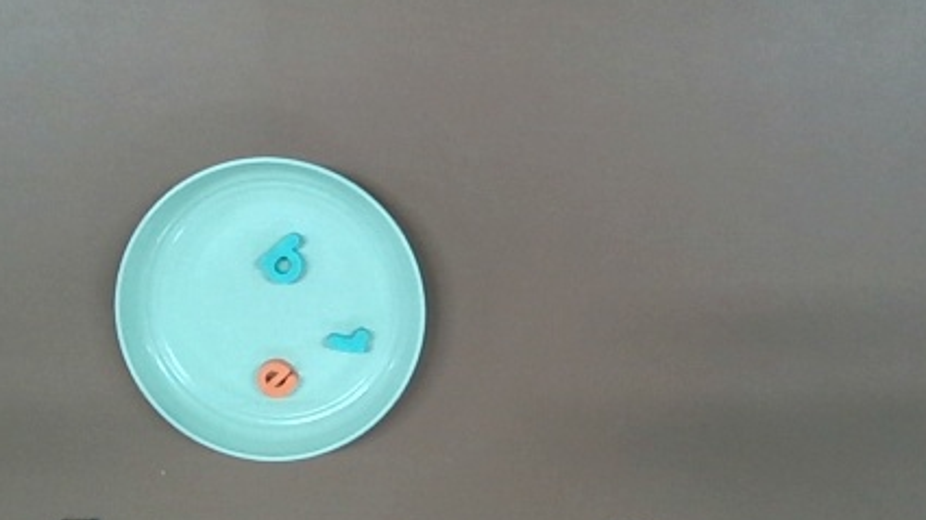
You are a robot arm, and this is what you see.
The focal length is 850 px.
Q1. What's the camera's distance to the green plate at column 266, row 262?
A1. ~549 millimetres

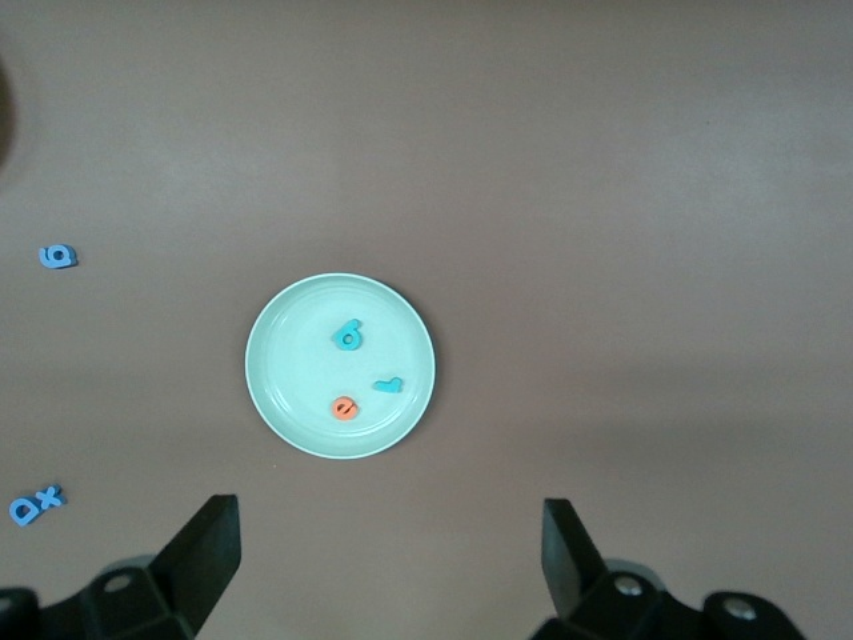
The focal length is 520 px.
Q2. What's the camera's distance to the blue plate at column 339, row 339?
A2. ~548 millimetres

